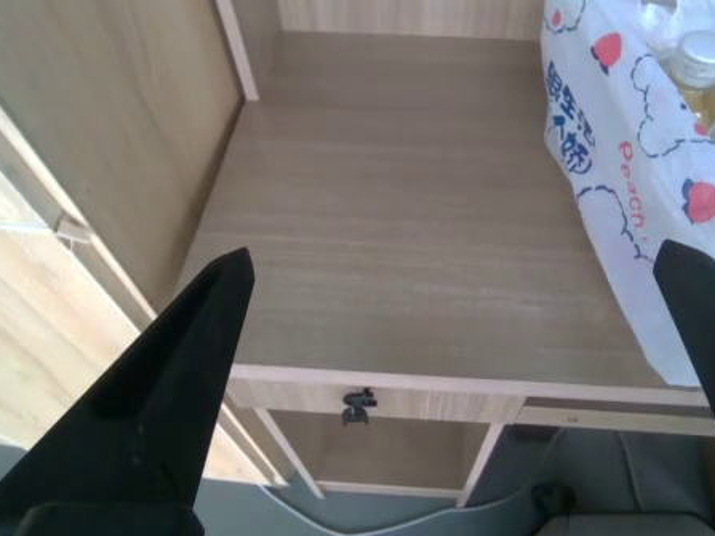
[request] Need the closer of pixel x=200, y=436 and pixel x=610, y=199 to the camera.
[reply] pixel x=200, y=436
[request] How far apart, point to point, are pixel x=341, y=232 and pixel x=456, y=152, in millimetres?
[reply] 154
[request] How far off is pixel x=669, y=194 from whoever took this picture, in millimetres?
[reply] 321
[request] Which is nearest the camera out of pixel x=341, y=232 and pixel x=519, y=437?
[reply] pixel x=341, y=232
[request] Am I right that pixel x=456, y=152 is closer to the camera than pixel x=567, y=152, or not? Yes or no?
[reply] no
